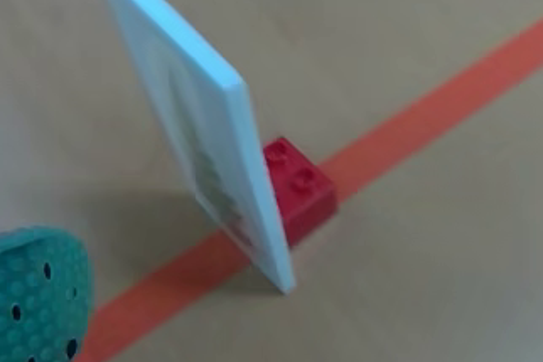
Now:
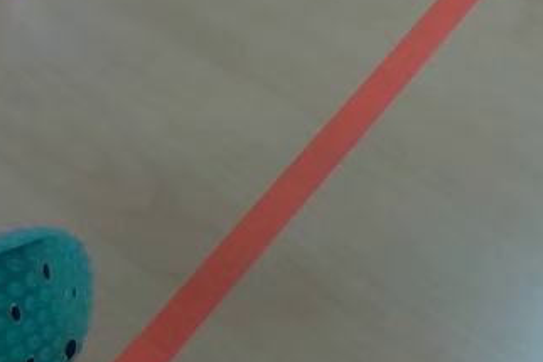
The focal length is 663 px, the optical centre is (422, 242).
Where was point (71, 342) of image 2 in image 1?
on the gripper
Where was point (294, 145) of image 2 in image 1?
[335, 142]
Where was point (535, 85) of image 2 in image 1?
out of view
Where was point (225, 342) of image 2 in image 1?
out of view
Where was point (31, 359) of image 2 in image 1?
on the gripper
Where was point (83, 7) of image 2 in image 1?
out of view
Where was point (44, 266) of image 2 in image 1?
on the gripper
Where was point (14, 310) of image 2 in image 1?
on the gripper
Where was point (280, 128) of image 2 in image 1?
[326, 118]
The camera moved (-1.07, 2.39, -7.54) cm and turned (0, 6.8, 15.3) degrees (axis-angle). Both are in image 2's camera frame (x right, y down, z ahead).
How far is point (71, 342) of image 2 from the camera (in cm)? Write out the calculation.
Match in image 1: it moves with the camera, so can't triangulate
Depth by eye ≈ 10.7 cm
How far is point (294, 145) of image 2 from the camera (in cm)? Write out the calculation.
Match in image 1: (335, 142)
Lens distortion: small
Corrected for the turn = (335, 142) rotated by (0, -6.8, -15.3) degrees = (230, 177)
Shift in x = 230 − 294 = -64 px
Pixels from centre = 230 − 422 = -192 px
Depth = (focal length × move right − pixels from centre × move ahead) / shift = (663 × (-1.07) − (-192) × (-7.54)) / (-64) = (-709.41 − 1447.68) / (-64) = -2157.09 / (-64) = 33.7 cm
